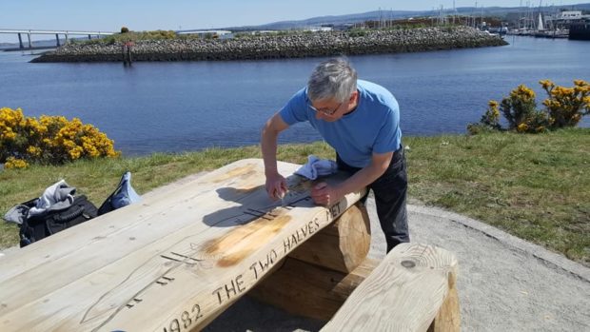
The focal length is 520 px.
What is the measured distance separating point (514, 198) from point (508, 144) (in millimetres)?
2413

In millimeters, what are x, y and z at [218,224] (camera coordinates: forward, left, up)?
(2326, 342, -264)

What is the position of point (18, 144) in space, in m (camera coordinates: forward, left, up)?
(8.16, 4.33, 0.34)

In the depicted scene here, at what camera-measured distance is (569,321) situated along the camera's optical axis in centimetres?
300

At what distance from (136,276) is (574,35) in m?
81.1

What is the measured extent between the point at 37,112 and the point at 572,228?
2231 cm

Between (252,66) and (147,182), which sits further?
(252,66)

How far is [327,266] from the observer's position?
2.98 m

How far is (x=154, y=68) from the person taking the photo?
44.9m

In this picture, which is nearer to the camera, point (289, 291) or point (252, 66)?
point (289, 291)

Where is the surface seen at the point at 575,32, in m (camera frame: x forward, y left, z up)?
(70.56, -37.98, 18.05)

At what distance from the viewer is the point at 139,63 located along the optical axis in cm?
5309

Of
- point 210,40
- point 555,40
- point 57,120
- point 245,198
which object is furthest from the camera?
point 555,40

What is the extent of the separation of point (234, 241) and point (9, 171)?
6.47m

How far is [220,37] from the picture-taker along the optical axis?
65.7m

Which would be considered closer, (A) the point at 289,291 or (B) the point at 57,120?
(A) the point at 289,291

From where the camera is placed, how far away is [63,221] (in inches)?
119

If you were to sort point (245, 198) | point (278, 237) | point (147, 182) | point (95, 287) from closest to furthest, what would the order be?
point (95, 287) → point (278, 237) → point (245, 198) → point (147, 182)

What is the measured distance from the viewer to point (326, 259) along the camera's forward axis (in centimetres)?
293

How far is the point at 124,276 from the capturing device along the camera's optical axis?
1850mm

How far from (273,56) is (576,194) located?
4689 centimetres

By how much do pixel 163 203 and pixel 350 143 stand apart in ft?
3.30

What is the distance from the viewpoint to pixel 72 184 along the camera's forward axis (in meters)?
6.18
